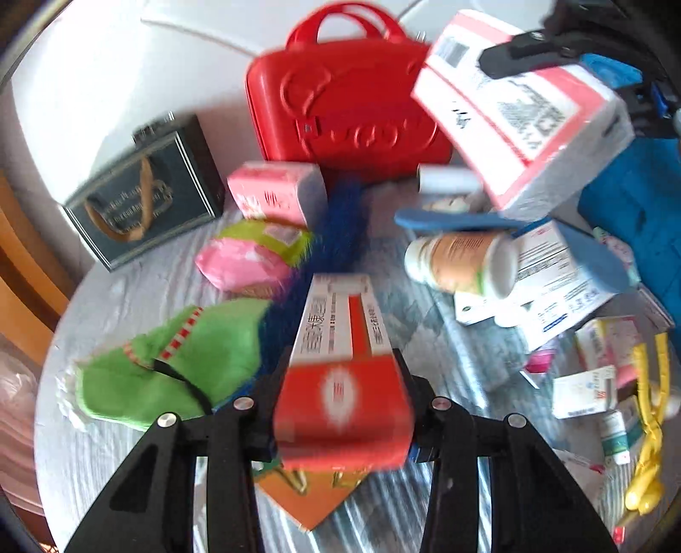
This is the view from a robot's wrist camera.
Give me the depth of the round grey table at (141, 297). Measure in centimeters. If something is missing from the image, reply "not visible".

31.8

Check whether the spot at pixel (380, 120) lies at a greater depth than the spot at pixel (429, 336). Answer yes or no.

Yes

